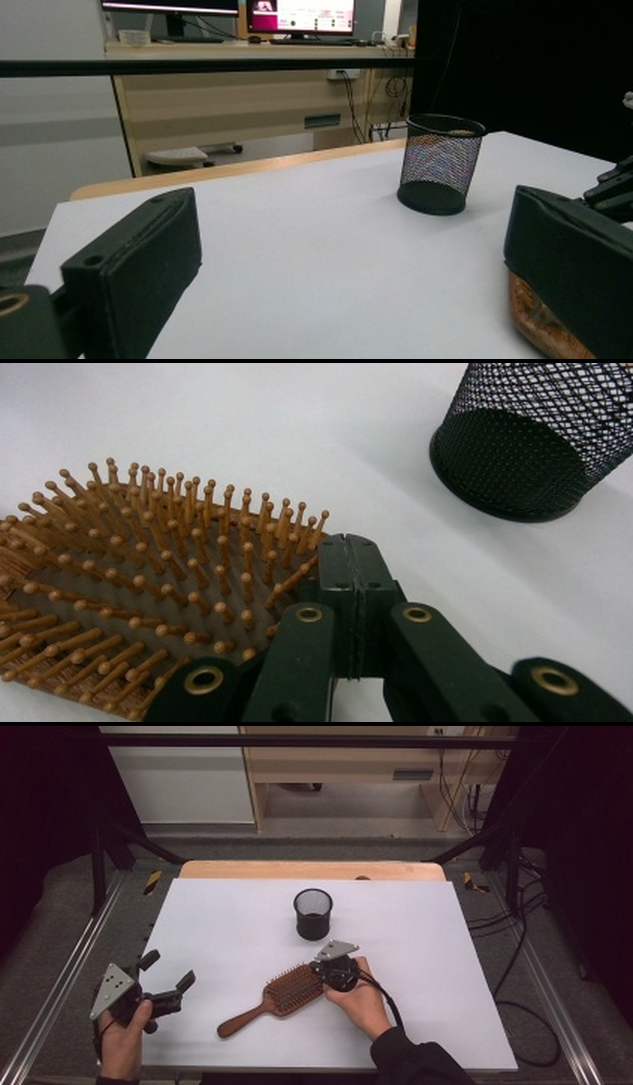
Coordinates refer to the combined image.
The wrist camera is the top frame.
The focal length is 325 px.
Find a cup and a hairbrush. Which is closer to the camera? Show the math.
Cup: at (437, 163), depth ≈ 35.2 cm
Hairbrush: at (538, 320), depth ≈ 21.5 cm
Comparison: 21.5 < 35.2
Closer to the camera: hairbrush
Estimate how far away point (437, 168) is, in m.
0.354
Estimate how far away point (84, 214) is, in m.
0.348
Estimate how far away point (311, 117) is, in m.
1.644
